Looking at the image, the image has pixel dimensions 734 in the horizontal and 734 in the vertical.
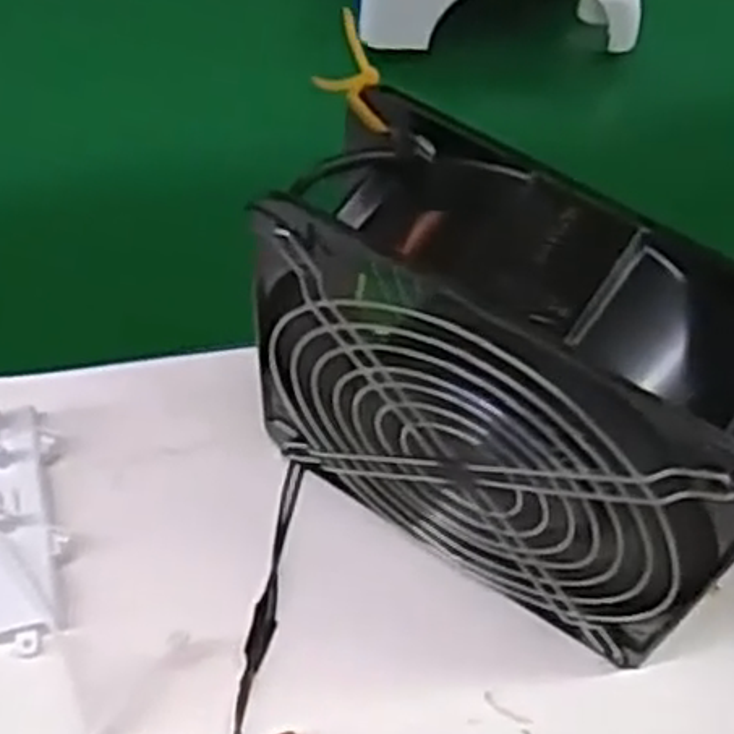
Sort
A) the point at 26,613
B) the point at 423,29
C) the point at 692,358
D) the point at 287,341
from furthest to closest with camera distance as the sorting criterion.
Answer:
the point at 423,29, the point at 26,613, the point at 287,341, the point at 692,358

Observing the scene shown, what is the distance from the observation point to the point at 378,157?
305mm

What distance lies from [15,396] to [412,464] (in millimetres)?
158

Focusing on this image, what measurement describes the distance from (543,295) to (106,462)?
0.658ft

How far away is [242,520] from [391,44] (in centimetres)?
24.4

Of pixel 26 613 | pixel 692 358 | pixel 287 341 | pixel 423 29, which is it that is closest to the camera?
pixel 692 358

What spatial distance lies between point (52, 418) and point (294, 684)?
0.431 feet

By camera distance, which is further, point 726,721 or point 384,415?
point 726,721

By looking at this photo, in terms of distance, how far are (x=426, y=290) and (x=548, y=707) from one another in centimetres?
16.6

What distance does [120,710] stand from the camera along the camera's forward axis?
344 mm

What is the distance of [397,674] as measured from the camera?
37.2 cm

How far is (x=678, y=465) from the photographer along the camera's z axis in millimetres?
262

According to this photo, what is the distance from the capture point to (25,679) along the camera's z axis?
14.04 inches

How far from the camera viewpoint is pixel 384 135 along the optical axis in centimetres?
30.9

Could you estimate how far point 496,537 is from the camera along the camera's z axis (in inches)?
13.30

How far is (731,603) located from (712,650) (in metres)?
0.020

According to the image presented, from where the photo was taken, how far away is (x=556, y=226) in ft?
0.895

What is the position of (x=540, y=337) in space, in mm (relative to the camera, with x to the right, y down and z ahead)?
(41, -7, 261)

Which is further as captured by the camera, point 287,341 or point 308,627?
point 308,627

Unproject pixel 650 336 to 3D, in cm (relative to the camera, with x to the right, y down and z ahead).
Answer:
(7.2, -0.8, 27.8)

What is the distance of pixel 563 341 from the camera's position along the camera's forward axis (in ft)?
0.849

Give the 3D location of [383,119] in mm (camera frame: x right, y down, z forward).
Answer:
(5, -70, 306)

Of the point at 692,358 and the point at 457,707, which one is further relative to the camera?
the point at 457,707
